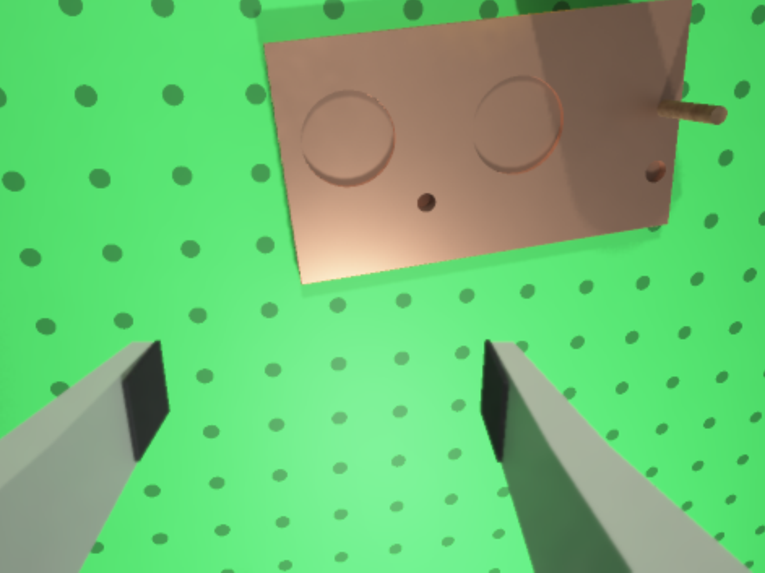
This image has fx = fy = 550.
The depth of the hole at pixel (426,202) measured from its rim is 10 millimetres.
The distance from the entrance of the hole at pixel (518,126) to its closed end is 3 millimetres.
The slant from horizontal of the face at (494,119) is 0°.
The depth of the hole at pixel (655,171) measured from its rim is 5 millimetres.
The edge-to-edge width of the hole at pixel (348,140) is 47 millimetres.
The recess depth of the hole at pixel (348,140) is 4 millimetres.
